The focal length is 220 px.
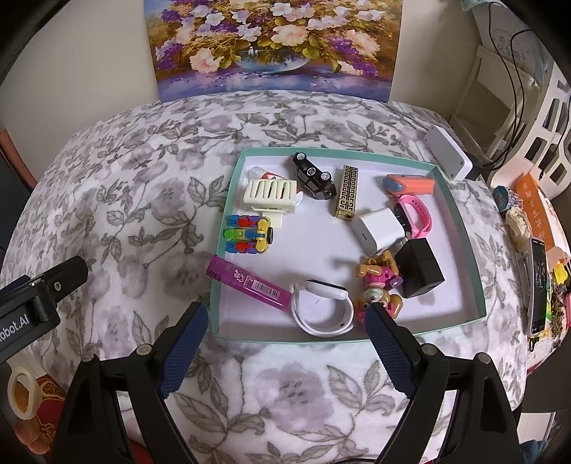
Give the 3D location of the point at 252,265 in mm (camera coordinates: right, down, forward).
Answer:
(-32, 20, 220)

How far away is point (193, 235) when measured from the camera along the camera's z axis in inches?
9.45

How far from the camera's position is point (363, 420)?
0.479 ft

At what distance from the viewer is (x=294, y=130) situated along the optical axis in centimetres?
32.9

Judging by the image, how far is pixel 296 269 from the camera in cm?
21.8

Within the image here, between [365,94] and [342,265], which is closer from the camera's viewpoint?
[342,265]

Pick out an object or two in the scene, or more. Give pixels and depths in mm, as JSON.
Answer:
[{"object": "black toy car", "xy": [316, 175], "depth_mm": 237}, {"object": "black cube", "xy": [421, 268], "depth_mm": 173}, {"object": "white charger", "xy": [376, 228], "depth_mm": 207}, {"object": "floral blanket", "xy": [142, 199], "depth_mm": 269}, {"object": "white wristband", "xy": [321, 306], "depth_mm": 200}, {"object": "pink watch", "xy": [415, 213], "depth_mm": 249}]

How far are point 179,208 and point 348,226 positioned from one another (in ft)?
0.69

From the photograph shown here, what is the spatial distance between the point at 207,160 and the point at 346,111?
0.27 meters

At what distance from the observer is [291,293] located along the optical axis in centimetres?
20.0

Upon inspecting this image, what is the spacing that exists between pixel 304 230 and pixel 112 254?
0.834ft

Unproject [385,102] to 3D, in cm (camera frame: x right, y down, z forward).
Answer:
(24.0, -33.9, 40.1)

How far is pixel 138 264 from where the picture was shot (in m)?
0.22

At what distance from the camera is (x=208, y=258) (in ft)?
0.74

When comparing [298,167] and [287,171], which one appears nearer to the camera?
[298,167]

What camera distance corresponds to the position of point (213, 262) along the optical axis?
18.0cm

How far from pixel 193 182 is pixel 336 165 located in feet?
0.65

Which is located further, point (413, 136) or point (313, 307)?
point (413, 136)
